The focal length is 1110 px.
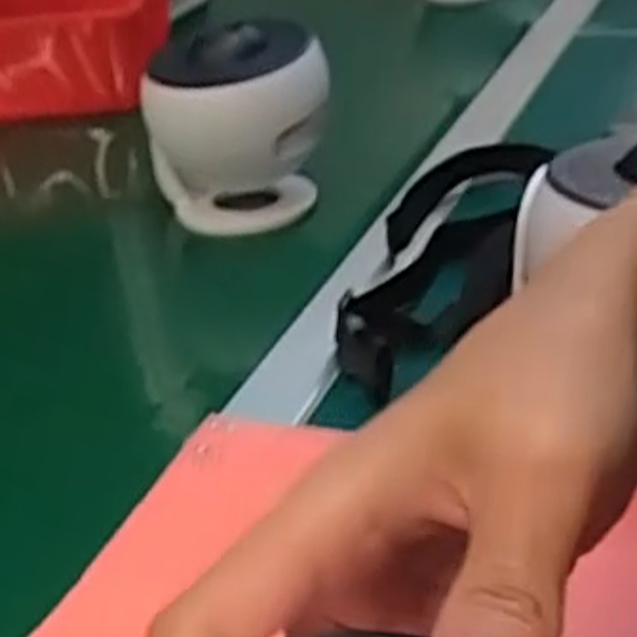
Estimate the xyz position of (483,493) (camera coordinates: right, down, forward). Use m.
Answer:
(0.028, 0.030, 0.189)

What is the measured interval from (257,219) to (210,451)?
0.945 feet

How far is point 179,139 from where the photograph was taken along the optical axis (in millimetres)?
719

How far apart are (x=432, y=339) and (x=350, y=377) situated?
4.8cm

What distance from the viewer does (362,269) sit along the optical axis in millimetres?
642

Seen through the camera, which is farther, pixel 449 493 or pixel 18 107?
pixel 18 107

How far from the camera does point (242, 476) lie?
46.6cm

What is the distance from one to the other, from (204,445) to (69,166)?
545 mm

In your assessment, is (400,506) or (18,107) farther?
(18,107)

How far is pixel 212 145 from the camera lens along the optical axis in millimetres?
715

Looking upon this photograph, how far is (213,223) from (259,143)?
0.236 ft

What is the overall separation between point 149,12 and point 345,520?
3.715ft

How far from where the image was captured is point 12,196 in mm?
967

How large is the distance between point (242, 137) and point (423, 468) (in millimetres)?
520

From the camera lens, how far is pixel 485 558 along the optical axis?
0.184 metres

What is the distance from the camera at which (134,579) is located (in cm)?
40.9

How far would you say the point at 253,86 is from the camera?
0.658 metres

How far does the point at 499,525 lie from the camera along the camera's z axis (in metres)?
0.185

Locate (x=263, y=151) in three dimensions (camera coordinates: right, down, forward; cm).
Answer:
(-3.5, -10.2, 70.7)

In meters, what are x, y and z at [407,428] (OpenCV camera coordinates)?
(0.016, 0.021, 0.205)
